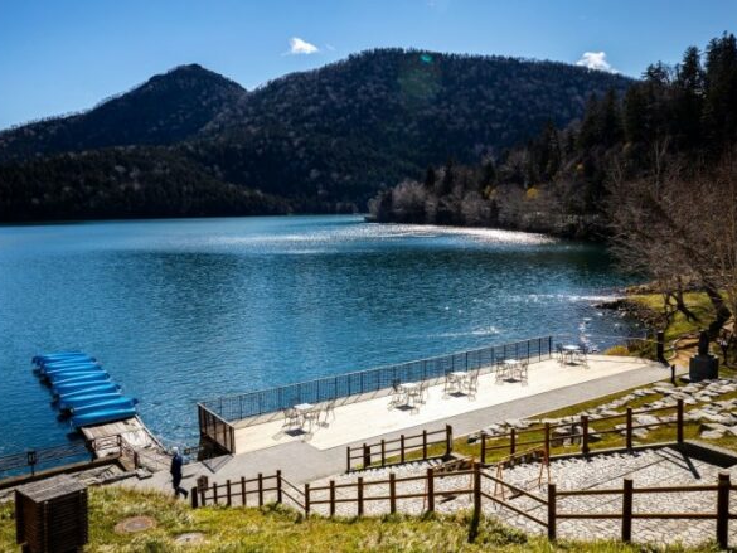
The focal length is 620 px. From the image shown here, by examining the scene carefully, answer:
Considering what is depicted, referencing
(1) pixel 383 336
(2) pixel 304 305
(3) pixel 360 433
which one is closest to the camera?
(3) pixel 360 433

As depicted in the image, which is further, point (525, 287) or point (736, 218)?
point (525, 287)

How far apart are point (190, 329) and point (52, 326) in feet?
50.0

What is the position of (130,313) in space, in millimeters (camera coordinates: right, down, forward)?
(-25868, 3978, 66859)

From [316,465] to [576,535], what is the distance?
1284cm

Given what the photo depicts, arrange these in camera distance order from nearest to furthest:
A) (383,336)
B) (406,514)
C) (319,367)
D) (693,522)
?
(693,522), (406,514), (319,367), (383,336)

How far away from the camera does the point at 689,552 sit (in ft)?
31.3

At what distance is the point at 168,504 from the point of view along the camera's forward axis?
19.7m

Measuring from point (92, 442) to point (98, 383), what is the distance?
34.7ft

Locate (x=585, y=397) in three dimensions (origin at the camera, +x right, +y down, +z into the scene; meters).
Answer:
(9.91, 5.54, 28.48)

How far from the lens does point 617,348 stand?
141ft

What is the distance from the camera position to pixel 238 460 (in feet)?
79.4

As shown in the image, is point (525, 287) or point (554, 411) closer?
point (554, 411)

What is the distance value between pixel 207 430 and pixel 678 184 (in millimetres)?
45285

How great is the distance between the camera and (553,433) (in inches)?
875

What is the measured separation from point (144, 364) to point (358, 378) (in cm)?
1709

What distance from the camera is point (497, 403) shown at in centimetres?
2902

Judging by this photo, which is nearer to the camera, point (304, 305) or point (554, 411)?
point (554, 411)

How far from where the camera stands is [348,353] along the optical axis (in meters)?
49.4

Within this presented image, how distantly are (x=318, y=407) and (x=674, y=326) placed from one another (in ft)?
100

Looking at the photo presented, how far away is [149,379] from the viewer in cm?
4373

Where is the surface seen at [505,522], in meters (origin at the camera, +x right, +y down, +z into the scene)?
(2.80, 5.02, 12.70)

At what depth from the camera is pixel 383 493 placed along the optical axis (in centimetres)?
1801
